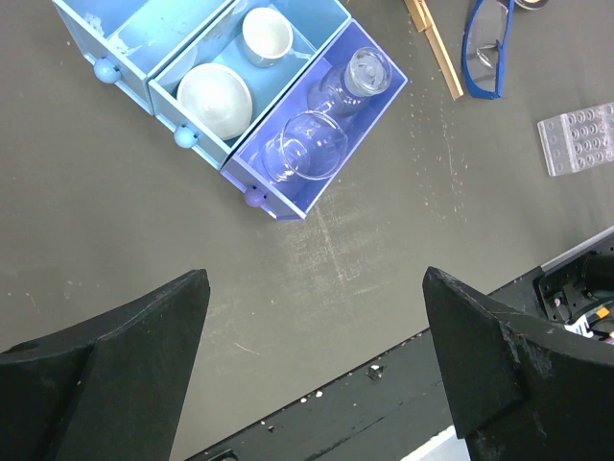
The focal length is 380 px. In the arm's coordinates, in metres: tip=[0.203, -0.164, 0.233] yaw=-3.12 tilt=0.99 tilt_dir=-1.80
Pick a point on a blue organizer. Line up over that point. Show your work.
Blue organizer: pixel (317, 19)
Going straight down, the gripper lands at: (235, 268)
Gap right in the picture ≈ 0.066 m
Gap up in the picture ≈ 0.233 m
Picture right, in the arm's axes = (cos(yaw), sin(yaw)) = (cos(-3.12), sin(-3.12)) = (-1.000, -0.022)
Picture up, in the arm's axes = (-sin(yaw), cos(yaw)) = (0.022, -1.000)
Move = gap right × picture right + gap up × picture up = 0.066 × (-1.000, -0.022) + 0.233 × (0.022, -1.000) = (-0.061, -0.234) m
Goal = tip + move = (0.203, -0.164) + (-0.061, -0.234) = (0.142, -0.398) m
Length of the move = √((-0.061)² + (-0.234)²) = 0.242 m
Lined up to begin with (within 0.02 m)? 0.242 ≥ 0.02, so no
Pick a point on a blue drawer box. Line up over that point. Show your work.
Blue drawer box: pixel (129, 38)
Going straight down, the gripper lands at: (235, 268)
Gap right in the picture ≈ -0.098 m
Gap up in the picture ≈ 0.201 m
Picture right, in the arm's axes = (cos(yaw), sin(yaw)) = (cos(-3.12), sin(-3.12)) = (-1.000, -0.022)
Picture up, in the arm's axes = (-sin(yaw), cos(yaw)) = (0.022, -1.000)
Move = gap right × picture right + gap up × picture up = -0.098 × (-1.000, -0.022) + 0.201 × (0.022, -1.000) = (0.102, -0.199) m
Goal = tip + move = (0.203, -0.164) + (0.102, -0.199) = (0.305, -0.363) m
Length of the move = √(0.102² + (-0.199)²) = 0.224 m
Lined up to begin with (within 0.02 m)? 0.224 ≥ 0.02, so no
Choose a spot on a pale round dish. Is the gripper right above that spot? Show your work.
Pale round dish: pixel (212, 91)
Going straight down, the gripper lands at: (235, 268)
Gap right in the picture ≈ -0.027 m
Gap up in the picture ≈ 0.153 m
Picture right, in the arm's axes = (cos(yaw), sin(yaw)) = (cos(-3.12), sin(-3.12)) = (-1.000, -0.022)
Picture up, in the arm's axes = (-sin(yaw), cos(yaw)) = (0.022, -1.000)
Move = gap right × picture right + gap up × picture up = -0.027 × (-1.000, -0.022) + 0.153 × (0.022, -1.000) = (0.030, -0.152) m
Goal = tip + move = (0.203, -0.164) + (0.030, -0.152) = (0.233, -0.316) m
Length of the move = √(0.030² + (-0.152)²) = 0.155 m
Lined up (within 0.02 m)? 0.155 ≥ 0.02, so no
